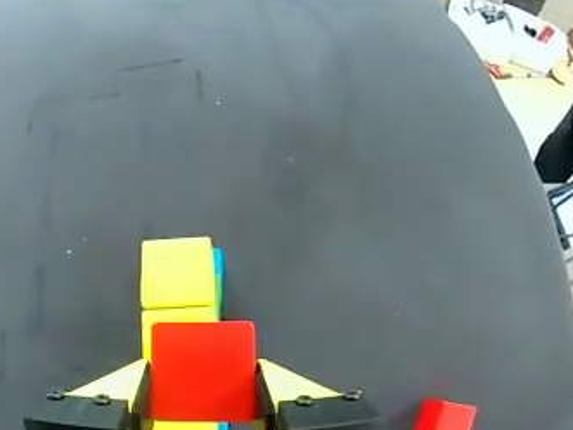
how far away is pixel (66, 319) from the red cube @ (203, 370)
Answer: 17.2 centimetres.
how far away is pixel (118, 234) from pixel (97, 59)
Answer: 19.8 centimetres.
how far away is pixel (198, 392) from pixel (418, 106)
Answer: 32.1 centimetres.
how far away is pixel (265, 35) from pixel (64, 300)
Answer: 30.8 centimetres.
